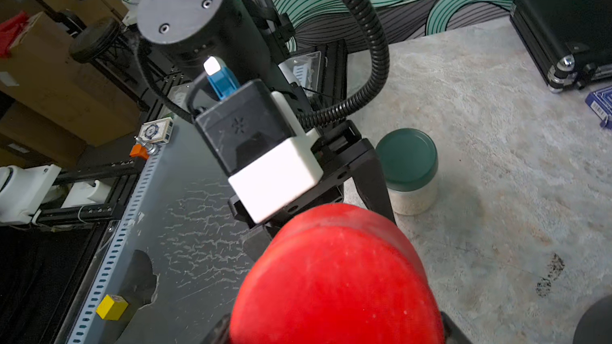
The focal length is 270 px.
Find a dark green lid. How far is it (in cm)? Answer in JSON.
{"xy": [405, 147], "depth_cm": 36.1}
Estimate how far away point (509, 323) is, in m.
0.34
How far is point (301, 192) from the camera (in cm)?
10.6
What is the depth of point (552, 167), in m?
0.40
